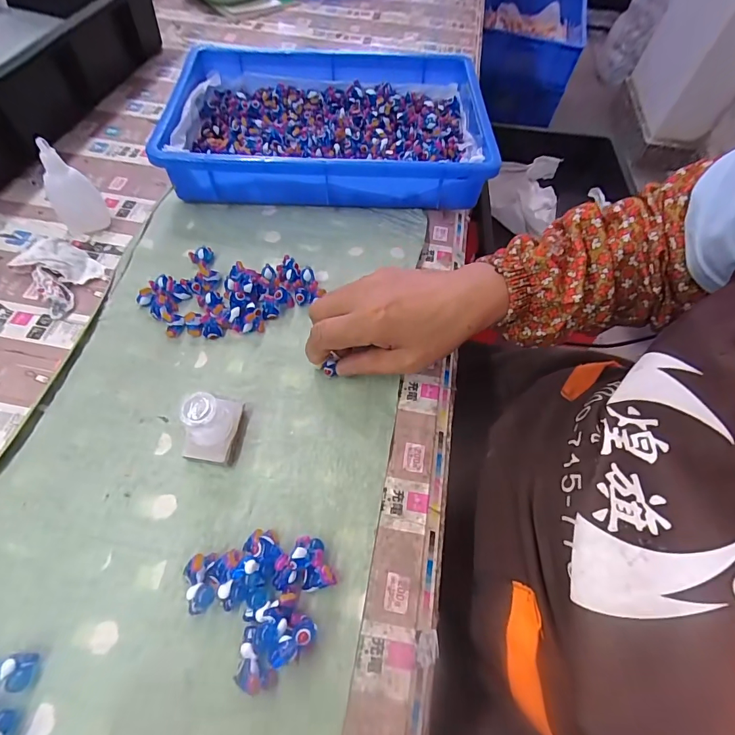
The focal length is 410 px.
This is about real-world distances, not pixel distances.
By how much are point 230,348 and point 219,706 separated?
256 millimetres

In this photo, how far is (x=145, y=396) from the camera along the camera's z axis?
34.0 cm

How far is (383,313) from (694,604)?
0.234 m

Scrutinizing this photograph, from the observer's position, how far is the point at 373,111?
51.8cm

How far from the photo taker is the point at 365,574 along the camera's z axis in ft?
0.923

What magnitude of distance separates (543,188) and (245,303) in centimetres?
78.9

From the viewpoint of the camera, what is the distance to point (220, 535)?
0.946ft

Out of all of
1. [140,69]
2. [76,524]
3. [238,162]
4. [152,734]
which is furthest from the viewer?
[140,69]

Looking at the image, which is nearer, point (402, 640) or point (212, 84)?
point (402, 640)

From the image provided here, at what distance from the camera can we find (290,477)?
1.027 ft

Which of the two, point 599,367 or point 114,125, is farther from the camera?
point 114,125

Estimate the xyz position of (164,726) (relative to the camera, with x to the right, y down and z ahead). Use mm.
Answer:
(-117, 207, 235)

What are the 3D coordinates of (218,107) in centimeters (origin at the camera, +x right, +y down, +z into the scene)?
(-18.8, -32.9, 51.5)

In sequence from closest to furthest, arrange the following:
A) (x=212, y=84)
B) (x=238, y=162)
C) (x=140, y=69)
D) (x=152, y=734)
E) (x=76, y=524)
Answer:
(x=152, y=734) < (x=76, y=524) < (x=238, y=162) < (x=212, y=84) < (x=140, y=69)

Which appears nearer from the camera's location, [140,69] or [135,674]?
[135,674]

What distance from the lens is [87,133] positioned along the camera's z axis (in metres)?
0.514

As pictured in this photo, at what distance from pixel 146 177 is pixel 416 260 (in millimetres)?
334

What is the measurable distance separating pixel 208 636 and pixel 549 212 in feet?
2.985

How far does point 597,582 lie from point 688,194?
28.8 centimetres

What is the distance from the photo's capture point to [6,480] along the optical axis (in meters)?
0.298

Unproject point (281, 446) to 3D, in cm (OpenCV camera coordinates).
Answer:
(-6.9, 6.3, 32.4)

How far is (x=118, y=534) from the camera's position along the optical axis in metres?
0.286

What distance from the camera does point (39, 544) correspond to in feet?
0.916
